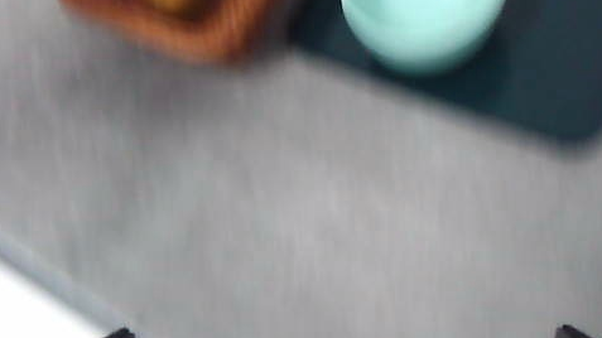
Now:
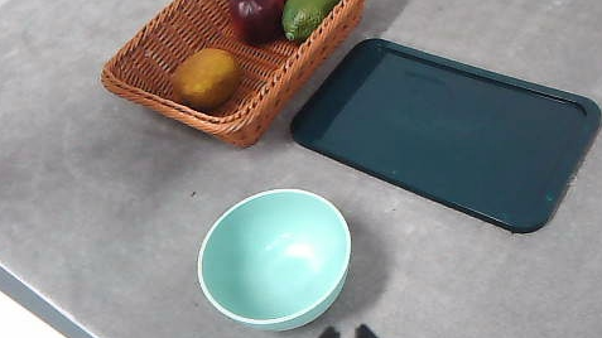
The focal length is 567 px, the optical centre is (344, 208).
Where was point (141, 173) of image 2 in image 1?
[124, 112]
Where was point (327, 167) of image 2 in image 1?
[336, 87]
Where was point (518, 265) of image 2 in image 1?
[573, 195]
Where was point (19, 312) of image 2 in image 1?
[16, 285]
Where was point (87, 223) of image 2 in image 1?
[73, 178]
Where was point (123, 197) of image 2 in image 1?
[107, 143]
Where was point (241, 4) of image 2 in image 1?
out of view
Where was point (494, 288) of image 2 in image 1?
[544, 226]
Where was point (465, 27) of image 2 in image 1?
out of view
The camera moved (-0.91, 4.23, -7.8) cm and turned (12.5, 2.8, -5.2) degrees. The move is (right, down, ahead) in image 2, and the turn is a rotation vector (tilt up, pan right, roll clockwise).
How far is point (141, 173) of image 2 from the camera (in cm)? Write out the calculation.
Match in image 1: (124, 112)
Lens distortion: small
Corrected for the turn = (124, 112) rotated by (-12.5, -2.8, 5.2) degrees = (100, 215)
Shift in y = 215 - 173 = 42 px
Pixels from centre = 215 - 208 = 7 px
Depth = (focal length * move down - pixels from centre * move ahead) / shift = (567 * 4.23 - 7 * (-7.8)) / 42 = (2398.41 - (-54.6)) / 42 = 2453.01 / 42 = 58.4 cm
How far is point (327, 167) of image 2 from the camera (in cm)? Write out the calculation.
Match in image 1: (336, 87)
Lens distortion: small
Corrected for the turn = (336, 87) rotated by (-12.5, -2.8, 5.2) degrees = (314, 211)
Shift in y = 211 - 167 = 44 px
Pixels from centre = 211 - 208 = 3 px
Depth = (focal length * move down - pixels from centre * move ahead) / shift = (567 * 4.23 - 3 * (-7.8)) / 44 = (2398.41 - (-23.4)) / 44 = 2421.81 / 44 = 55.0 cm
